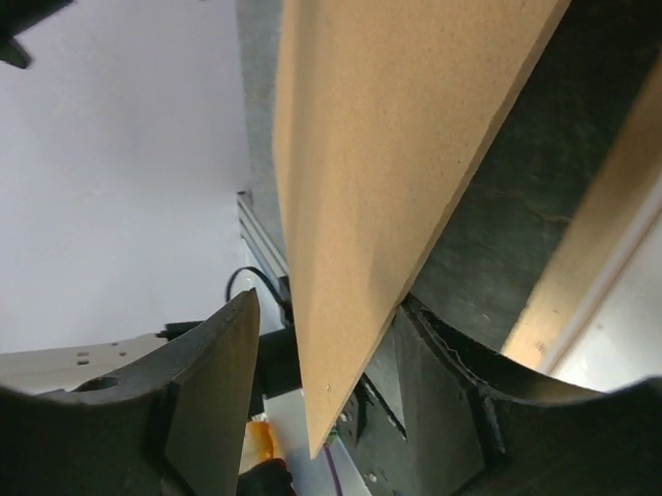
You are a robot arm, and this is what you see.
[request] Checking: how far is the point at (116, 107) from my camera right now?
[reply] I'd say 55.7 centimetres.
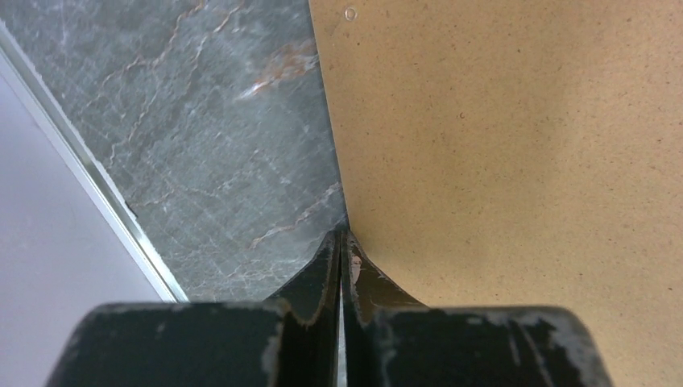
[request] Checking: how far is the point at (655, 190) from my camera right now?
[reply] I'd say 11.2 centimetres.
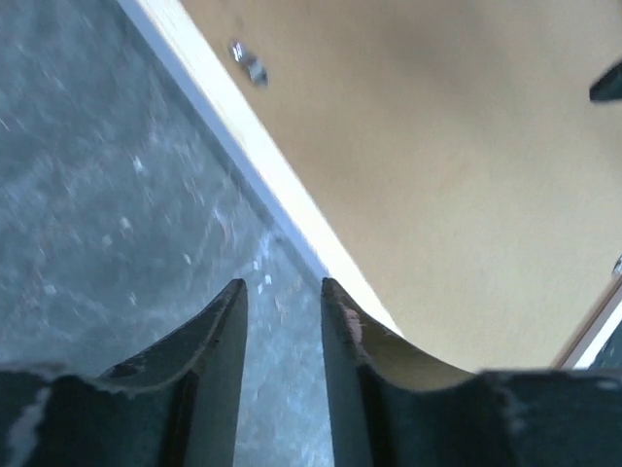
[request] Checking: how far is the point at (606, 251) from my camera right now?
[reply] I'd say 35.3 centimetres.
